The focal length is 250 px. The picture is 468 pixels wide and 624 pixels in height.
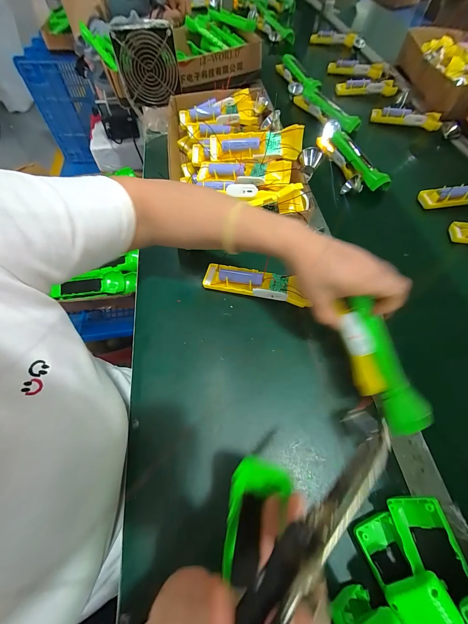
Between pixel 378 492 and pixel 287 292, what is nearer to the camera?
pixel 378 492

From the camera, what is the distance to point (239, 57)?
2.140ft

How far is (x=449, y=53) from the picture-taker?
688mm

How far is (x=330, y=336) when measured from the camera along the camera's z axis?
35.7cm

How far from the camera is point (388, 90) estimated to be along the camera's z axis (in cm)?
72.7

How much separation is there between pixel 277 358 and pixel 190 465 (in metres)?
0.16

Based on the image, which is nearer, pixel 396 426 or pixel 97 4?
pixel 396 426

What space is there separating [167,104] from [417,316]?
70.8cm

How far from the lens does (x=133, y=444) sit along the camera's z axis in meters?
0.29

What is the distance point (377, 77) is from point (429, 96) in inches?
6.54

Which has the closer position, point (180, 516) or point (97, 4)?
point (180, 516)

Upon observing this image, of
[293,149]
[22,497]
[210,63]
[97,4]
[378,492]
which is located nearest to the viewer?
[22,497]

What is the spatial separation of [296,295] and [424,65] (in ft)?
2.89

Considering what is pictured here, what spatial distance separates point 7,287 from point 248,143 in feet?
1.36

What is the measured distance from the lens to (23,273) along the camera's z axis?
194mm

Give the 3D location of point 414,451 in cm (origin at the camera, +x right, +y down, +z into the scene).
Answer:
(20.4, 15.7, 28.5)

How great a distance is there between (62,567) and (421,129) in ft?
3.24

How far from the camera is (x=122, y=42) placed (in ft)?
1.60

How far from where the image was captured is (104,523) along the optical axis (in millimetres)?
206

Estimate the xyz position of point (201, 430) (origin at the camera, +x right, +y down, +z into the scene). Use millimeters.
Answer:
(-38, 141, 299)

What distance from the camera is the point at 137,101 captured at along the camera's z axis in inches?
22.02

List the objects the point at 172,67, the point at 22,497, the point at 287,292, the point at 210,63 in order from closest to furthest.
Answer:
the point at 22,497
the point at 287,292
the point at 172,67
the point at 210,63

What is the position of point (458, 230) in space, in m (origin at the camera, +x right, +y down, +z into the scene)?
(0.388, -0.141, 0.437)
